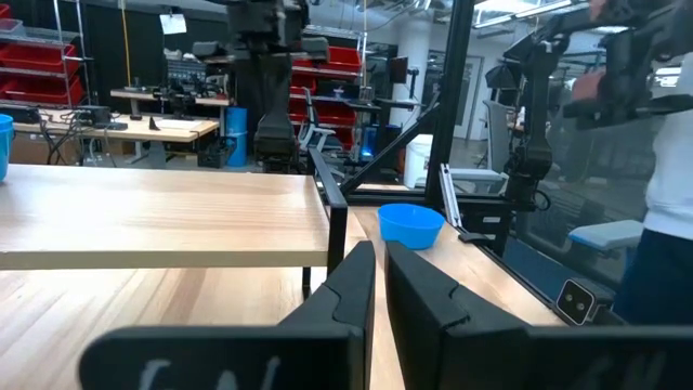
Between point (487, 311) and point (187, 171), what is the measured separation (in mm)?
382

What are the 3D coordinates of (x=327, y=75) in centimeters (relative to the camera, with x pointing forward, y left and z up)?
(411.3, 25.8, 144.5)

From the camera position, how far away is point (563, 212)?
1.35 meters

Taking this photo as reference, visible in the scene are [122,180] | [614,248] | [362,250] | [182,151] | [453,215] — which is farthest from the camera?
[182,151]

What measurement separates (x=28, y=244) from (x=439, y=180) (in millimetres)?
716

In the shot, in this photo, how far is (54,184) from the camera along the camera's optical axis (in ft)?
1.00

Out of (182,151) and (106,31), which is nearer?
(182,151)

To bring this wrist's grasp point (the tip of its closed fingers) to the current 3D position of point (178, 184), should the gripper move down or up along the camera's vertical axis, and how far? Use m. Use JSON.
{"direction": "up", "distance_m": 0.032}

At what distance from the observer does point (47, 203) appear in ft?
0.87

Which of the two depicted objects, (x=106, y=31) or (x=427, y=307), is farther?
(x=106, y=31)

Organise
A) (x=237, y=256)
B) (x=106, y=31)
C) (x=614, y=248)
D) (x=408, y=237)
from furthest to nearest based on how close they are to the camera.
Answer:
(x=106, y=31), (x=614, y=248), (x=408, y=237), (x=237, y=256)

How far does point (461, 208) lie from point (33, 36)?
470.0cm

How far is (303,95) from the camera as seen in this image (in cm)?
396.6

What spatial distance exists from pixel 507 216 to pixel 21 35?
4840 millimetres

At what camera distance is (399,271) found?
8.5 cm

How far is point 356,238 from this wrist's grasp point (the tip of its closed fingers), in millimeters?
508

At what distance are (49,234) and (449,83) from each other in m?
0.72

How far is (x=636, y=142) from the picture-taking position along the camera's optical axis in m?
1.12

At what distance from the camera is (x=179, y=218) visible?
0.26 metres

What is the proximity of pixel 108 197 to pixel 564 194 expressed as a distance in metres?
1.48

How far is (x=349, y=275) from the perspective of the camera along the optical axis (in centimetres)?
7.9

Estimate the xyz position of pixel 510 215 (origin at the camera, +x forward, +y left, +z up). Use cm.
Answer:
(87.1, -40.2, -4.2)

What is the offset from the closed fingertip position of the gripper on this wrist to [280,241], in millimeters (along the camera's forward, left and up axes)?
(131, 57, -10)

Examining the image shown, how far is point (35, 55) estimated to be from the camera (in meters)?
3.51

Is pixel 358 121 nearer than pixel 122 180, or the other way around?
pixel 122 180

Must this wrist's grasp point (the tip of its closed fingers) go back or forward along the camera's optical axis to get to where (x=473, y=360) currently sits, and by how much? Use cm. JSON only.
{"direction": "back", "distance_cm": 6.0}

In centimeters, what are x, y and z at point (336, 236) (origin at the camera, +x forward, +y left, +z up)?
(22.9, 0.9, -2.5)
